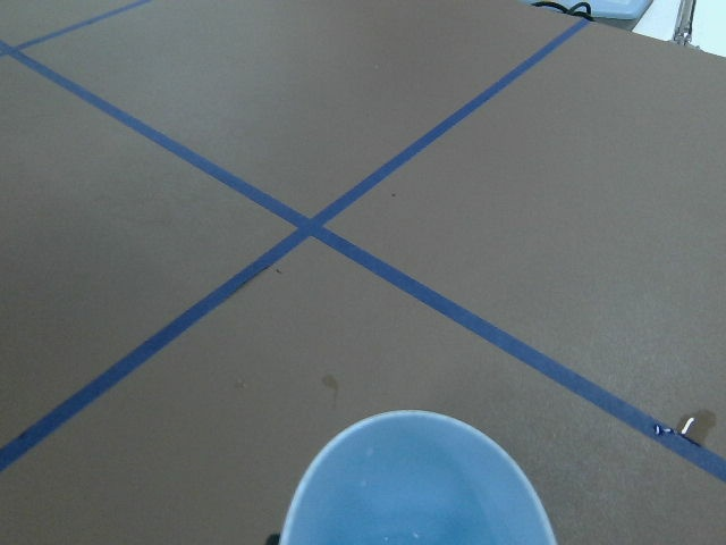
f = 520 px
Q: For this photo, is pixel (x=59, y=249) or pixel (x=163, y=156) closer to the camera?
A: pixel (x=59, y=249)
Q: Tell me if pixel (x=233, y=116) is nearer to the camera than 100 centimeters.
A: yes
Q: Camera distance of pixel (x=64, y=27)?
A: 53.7 centimeters
